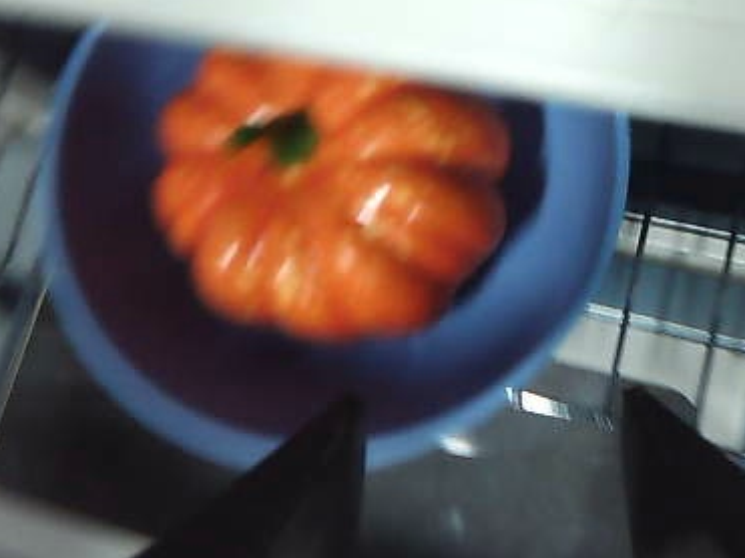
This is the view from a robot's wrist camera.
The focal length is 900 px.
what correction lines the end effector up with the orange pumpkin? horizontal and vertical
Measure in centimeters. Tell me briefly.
Shift it 3.5 centimetres to the left and 0.5 centimetres up.
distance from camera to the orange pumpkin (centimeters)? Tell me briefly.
Depth: 19.0 centimetres.
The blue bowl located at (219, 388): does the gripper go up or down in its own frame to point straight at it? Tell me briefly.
Move the gripper down.
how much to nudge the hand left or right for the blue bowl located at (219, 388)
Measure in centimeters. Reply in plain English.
6.2 centimetres to the left to line up with the blue bowl.
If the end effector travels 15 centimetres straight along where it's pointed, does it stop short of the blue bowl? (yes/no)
no
